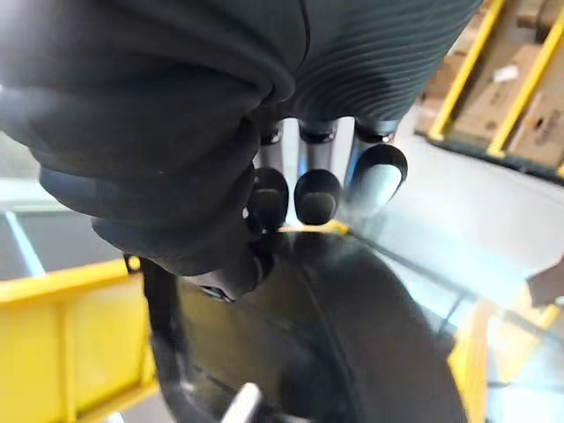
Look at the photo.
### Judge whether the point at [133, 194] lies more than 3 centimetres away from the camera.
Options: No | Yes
Yes

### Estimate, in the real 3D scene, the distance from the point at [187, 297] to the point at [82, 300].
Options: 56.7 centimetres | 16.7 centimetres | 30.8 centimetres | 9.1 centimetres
56.7 centimetres

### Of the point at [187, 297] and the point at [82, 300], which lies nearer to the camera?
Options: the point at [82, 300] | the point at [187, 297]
the point at [187, 297]

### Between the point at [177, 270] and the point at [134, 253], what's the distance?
1.4 centimetres

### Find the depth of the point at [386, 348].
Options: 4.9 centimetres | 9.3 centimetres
9.3 centimetres

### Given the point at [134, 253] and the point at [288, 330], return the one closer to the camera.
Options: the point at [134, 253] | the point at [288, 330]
the point at [134, 253]

